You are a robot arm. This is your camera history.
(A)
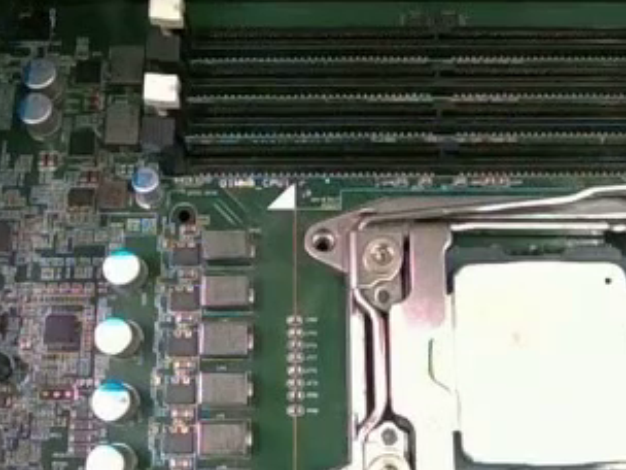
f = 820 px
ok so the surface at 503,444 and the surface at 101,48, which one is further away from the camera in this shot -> The surface at 101,48
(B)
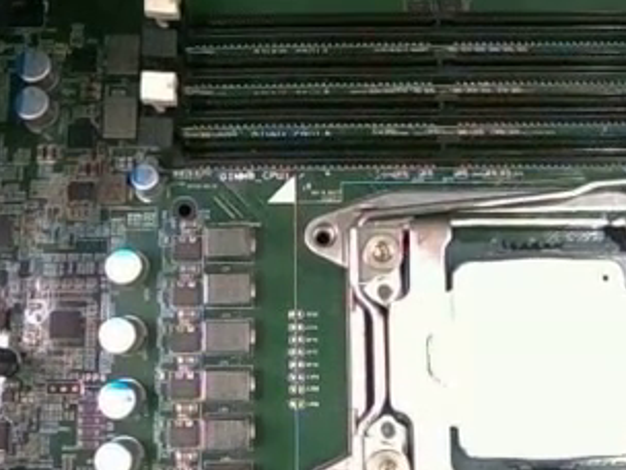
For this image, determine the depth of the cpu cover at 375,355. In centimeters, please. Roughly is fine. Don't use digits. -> Eighteen centimetres
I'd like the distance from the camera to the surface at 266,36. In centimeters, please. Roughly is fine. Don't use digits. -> Nineteen centimetres
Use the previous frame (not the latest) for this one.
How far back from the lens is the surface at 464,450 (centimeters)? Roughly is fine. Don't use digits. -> Seventeen centimetres
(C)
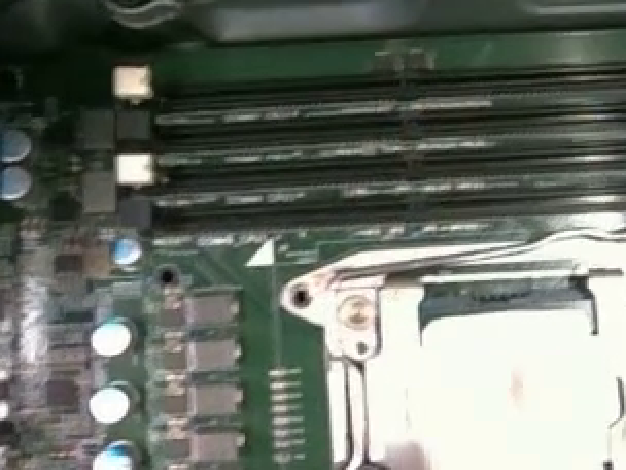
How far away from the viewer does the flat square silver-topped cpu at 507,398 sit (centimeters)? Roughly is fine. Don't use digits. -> Nineteen centimetres
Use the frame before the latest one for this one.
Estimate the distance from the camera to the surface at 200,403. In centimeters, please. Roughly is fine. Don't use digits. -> Eighteen centimetres
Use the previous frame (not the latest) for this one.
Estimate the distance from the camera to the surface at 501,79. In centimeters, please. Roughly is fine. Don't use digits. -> Nineteen centimetres
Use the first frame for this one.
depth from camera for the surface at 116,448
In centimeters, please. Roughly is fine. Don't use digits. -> Seventeen centimetres
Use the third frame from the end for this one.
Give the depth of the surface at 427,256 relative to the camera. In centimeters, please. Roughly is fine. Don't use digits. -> Eighteen centimetres
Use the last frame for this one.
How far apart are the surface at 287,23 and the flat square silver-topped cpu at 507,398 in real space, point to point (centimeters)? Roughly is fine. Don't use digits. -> Ten centimetres
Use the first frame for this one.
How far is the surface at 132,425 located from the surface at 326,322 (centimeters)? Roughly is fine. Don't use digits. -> Five centimetres
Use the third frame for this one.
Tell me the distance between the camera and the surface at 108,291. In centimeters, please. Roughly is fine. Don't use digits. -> Twenty centimetres
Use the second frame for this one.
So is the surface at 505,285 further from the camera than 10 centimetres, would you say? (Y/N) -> Y
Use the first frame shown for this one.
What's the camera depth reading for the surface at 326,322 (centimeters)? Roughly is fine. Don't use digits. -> Eighteen centimetres
